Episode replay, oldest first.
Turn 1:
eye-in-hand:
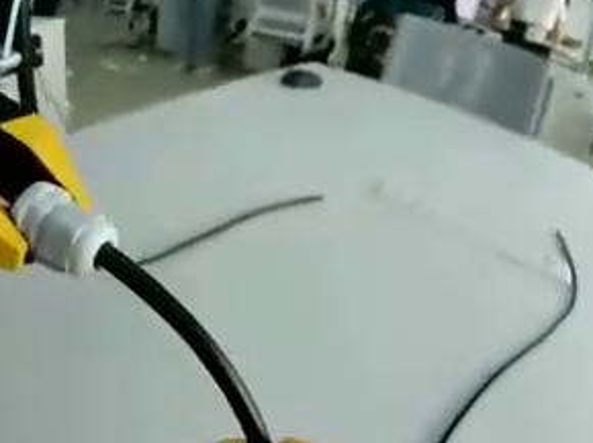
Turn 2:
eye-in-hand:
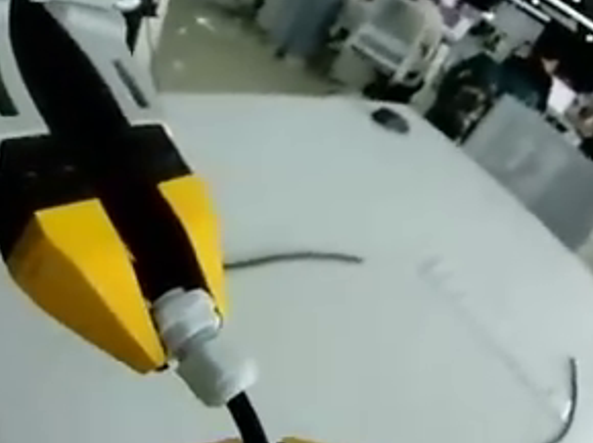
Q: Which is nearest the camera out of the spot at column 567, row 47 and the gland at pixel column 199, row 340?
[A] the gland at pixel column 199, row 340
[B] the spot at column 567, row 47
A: A
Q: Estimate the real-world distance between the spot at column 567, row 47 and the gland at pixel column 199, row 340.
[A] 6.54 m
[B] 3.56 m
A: B
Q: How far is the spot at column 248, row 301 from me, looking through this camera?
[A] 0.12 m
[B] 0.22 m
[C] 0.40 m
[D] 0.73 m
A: C
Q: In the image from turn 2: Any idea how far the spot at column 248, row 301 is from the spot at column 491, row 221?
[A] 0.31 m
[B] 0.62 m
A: B
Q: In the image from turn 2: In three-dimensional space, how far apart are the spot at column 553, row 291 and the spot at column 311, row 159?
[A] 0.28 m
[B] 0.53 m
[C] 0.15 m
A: B
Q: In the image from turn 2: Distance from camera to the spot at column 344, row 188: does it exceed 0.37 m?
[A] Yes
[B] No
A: A
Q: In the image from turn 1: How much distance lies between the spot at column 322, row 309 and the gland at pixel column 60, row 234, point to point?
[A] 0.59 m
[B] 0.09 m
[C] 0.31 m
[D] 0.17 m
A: C
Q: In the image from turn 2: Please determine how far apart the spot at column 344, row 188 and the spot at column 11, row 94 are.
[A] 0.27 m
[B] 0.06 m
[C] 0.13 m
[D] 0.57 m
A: D
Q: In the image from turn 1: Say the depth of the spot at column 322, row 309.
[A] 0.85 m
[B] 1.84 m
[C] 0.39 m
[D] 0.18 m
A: C
